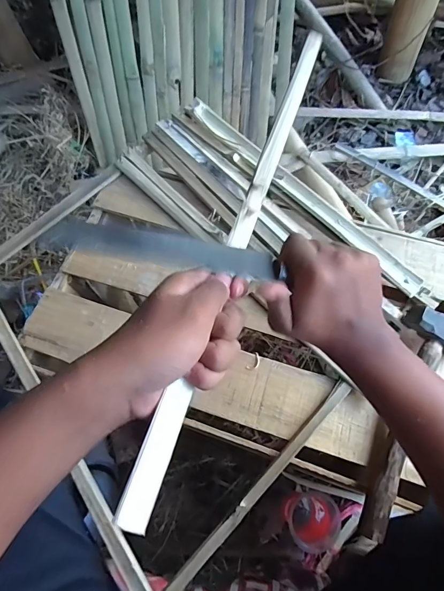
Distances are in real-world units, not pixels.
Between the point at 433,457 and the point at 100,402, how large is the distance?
0.258m

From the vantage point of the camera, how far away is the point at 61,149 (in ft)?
3.023

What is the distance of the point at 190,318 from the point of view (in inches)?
9.51

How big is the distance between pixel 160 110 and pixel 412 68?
72.9cm

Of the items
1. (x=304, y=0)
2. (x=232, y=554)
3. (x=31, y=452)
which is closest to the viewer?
(x=31, y=452)

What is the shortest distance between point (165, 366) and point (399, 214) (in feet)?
2.859

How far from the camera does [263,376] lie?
1.602 ft

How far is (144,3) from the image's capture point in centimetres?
75.2

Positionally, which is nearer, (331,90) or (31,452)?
(31,452)

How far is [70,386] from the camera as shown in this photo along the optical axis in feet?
0.749

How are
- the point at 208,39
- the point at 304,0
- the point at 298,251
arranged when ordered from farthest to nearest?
the point at 304,0 → the point at 208,39 → the point at 298,251

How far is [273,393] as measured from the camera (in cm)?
47.9

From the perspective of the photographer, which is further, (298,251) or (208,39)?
(208,39)

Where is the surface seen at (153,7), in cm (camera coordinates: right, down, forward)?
(-13.9, -58.7, 75.3)

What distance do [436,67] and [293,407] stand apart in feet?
3.619

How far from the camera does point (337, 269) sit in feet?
0.958

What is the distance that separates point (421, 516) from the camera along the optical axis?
395 mm

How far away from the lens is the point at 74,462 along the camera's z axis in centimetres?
25.8

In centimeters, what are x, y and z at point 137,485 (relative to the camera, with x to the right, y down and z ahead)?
(-5.2, 11.7, 22.8)

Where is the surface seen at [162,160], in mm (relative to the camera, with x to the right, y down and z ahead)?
(-100, -228, 621)

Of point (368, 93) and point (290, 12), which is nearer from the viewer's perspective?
point (290, 12)

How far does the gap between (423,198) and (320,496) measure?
73.1 centimetres

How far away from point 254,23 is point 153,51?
22.0cm
